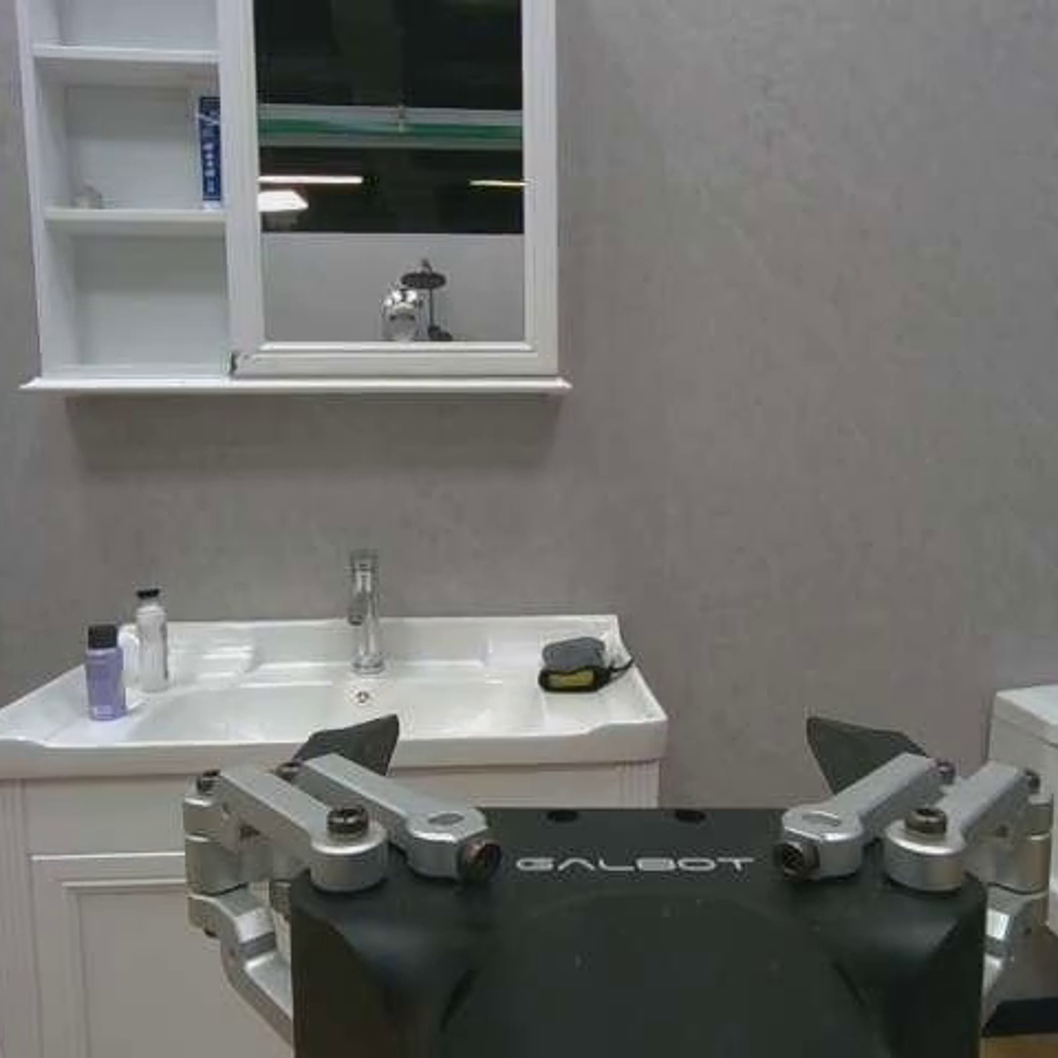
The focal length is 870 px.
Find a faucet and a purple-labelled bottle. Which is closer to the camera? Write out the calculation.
Faucet: at (369, 662), depth: about 136.0 cm
Purple-labelled bottle: at (104, 655), depth: about 109.6 cm
Compare the depths: 109.6 < 136.0
Closer to the camera: purple-labelled bottle
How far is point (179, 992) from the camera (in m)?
1.007
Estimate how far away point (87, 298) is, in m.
1.339
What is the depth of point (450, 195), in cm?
128.7
